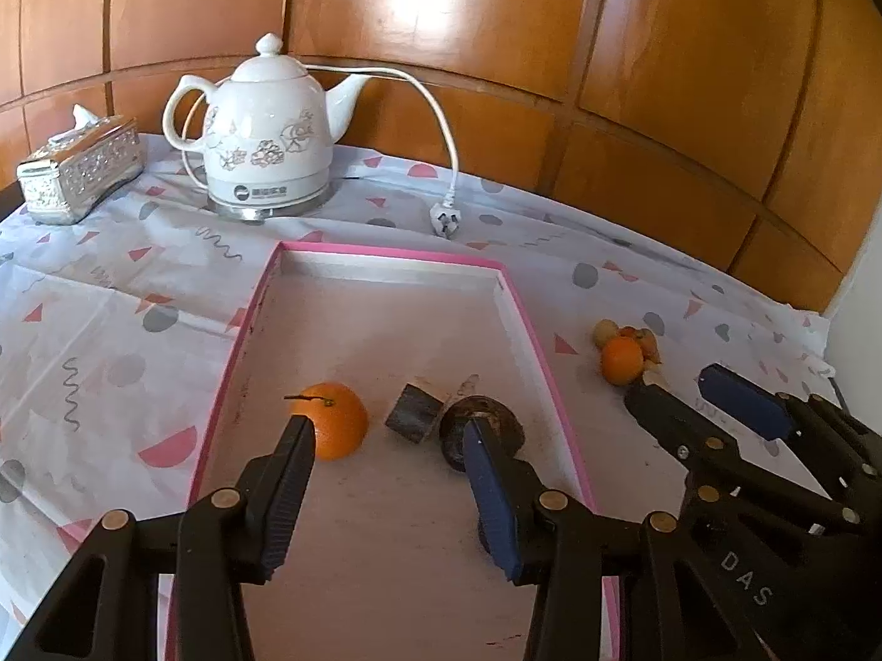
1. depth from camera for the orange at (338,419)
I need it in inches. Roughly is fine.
7
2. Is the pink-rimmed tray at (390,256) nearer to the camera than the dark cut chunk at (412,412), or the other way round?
dark cut chunk
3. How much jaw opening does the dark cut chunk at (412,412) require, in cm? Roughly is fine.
2
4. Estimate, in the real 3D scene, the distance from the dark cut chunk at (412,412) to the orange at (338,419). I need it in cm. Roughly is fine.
4
